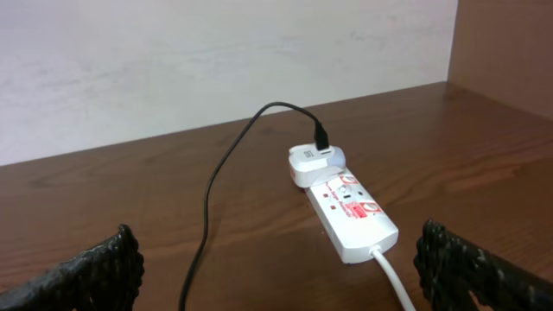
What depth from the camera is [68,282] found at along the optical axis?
0.066 m

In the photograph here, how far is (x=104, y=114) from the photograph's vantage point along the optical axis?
0.561m

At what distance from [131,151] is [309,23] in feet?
1.434

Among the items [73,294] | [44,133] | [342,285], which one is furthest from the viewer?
[44,133]

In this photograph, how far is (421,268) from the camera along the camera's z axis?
88 mm

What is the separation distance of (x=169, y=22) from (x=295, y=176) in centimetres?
37.6

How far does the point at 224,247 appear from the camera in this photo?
317 mm

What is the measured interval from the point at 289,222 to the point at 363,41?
446 mm

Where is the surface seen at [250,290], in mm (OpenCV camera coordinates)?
(-23, 131, 267)

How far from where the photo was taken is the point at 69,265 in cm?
7.1

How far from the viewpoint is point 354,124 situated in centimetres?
53.9

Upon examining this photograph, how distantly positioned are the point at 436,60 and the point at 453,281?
0.713m

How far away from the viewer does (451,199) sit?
33.8cm

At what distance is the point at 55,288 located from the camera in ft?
0.208

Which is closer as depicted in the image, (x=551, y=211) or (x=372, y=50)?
(x=551, y=211)

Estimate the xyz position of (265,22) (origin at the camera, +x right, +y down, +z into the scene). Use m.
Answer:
(-0.016, -0.253, 0.539)

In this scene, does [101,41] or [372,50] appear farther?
[372,50]

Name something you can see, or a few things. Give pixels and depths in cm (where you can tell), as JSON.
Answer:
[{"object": "socket", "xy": [350, 212], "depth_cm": 30.3}, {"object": "charger cable", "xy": [208, 189]}]
